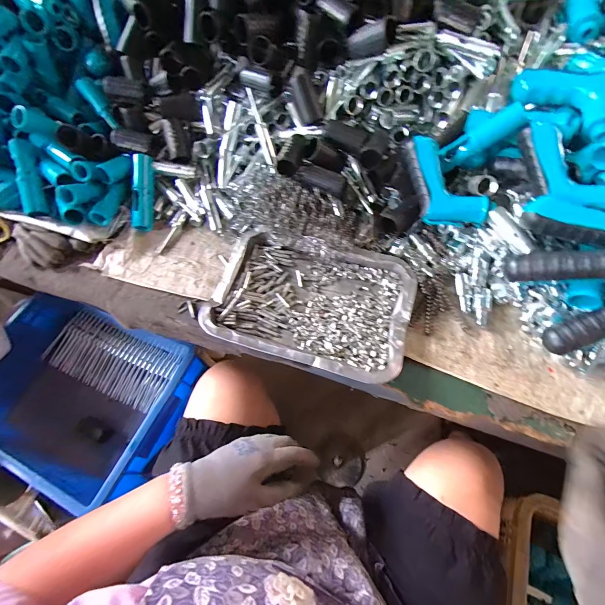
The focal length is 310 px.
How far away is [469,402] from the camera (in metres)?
0.354

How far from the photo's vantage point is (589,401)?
0.348 metres

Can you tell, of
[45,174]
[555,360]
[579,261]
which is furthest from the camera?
[45,174]

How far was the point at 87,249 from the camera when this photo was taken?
479 millimetres

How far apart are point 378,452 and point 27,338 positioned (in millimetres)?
917

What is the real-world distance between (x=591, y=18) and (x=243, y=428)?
756 millimetres

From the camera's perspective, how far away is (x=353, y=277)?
0.438 metres

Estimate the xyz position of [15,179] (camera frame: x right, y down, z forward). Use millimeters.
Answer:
(-428, -184, 460)

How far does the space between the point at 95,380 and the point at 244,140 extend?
0.614 m

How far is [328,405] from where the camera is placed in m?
0.908

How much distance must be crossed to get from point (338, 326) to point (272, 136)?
0.330 meters

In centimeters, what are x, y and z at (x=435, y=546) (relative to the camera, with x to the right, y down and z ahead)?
(15.8, 29.0, 36.6)

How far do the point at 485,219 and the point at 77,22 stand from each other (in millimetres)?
745

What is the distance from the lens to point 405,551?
0.377 meters

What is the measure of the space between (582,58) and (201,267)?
618 mm

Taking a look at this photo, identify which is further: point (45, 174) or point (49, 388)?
point (49, 388)

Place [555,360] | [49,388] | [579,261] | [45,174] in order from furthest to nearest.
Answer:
[49,388], [45,174], [555,360], [579,261]

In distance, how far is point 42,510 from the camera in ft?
2.030

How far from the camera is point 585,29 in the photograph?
42.3cm

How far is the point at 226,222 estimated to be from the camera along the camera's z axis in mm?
497

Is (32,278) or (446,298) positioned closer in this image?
(446,298)

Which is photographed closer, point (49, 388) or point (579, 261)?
point (579, 261)

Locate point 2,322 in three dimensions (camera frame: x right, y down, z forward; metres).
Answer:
(-0.580, 0.039, 0.595)
